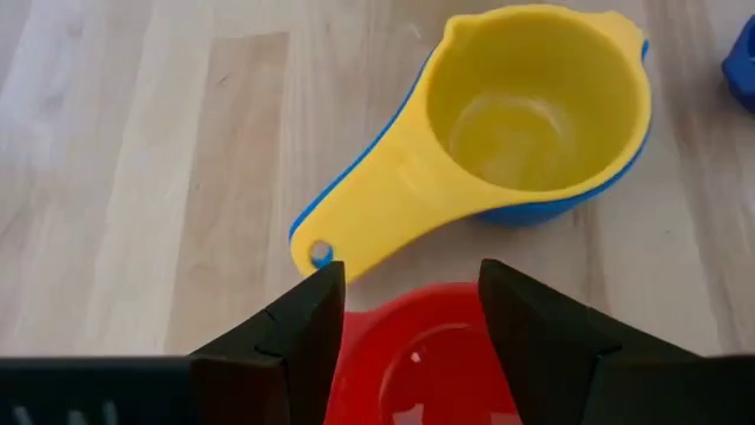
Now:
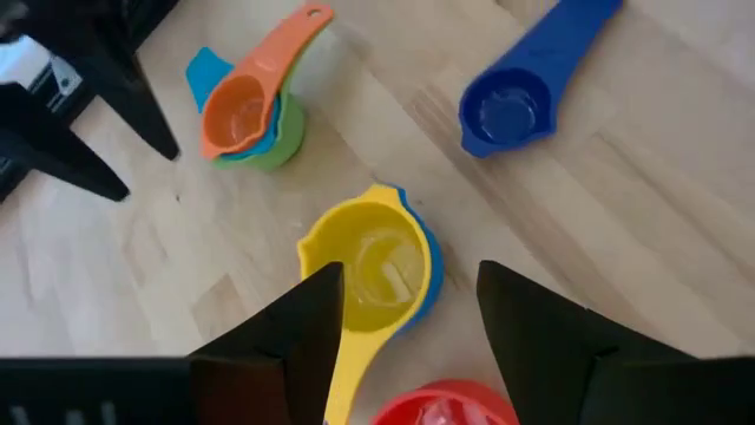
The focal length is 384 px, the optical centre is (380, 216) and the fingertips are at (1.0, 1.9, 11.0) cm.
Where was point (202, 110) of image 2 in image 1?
out of view
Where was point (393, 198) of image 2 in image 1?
[633, 50]
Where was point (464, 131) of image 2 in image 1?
[738, 45]
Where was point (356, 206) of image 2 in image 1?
[574, 25]
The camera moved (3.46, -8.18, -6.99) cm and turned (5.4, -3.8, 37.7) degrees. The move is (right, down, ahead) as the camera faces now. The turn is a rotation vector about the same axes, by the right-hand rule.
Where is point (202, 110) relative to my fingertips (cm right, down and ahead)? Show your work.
Same point in image 1: out of view, so can't triangulate
Depth ≈ 28.8 cm
Right of the camera ≈ -13.5 cm
Down from the camera ≈ -8.0 cm
From the fingertips = (right, down, depth) - fingertips = (-13.5, -8.0, 28.8) - (1.0, 1.9, 11.0) = (-14.5, -9.9, 17.8) cm
If I closed now, would that point be between the fingertips? no
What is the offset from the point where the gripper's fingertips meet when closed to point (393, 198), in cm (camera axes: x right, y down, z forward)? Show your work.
Same point in image 1: (633, 50)
Lens distortion: small
Without the rotation = (633, 50) rotated by (-5.4, 3.8, -37.7) degrees = (511, -39)
Shift in y = -39 - 198 = -237 px
Pixels from centre = -39 - 216 = -255 px
Depth = (focal length × move down - pixels from centre × move ahead) / shift = (384 × (-8.18) - (-255) × (-6.99)) / (-237) = (-3141.12 - 1782.45) / (-237) = -4923.57 / (-237) = 20.8 cm
Right of the camera = (x - centre x) × depth / focal length = (393 - 380) × 20.8 / 384 = 0.7 cm
Down from the camera = (y - centre y) × depth / focal length = (198 - 216) × 20.8 / 384 = -1.0 cm
From the fingertips = (right, down, depth) - fingertips = (0.7, -1.0, 20.8) - (1.0, 1.9, 11.0) = (-0.3, -2.9, 9.8) cm
If I closed now, would that point be between the fingertips? no
